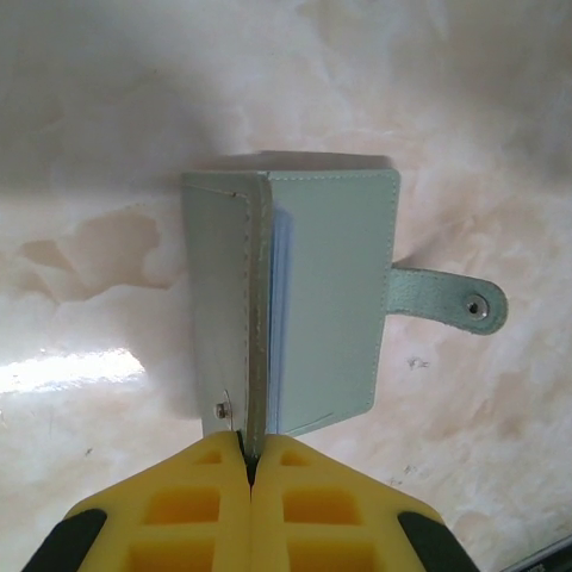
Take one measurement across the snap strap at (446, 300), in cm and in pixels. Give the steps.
Physical size ≈ 2.1 cm
Endpoints: (442, 322), (453, 274)
Size in the image = √((453 − 442)² + (322 − 274)²) = 49 px
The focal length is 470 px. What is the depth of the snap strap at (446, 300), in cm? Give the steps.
Distance = focal length × physical size ÷ size in the image = 470 × 2.1 ÷ 49 = 20.1 cm
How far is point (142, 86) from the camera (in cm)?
13.2
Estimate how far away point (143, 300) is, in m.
0.155
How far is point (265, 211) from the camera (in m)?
0.082
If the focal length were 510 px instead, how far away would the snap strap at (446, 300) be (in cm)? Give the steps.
Distance = focal length × physical size ÷ size in the image = 510 × 2.1 ÷ 49 = 21.9 cm
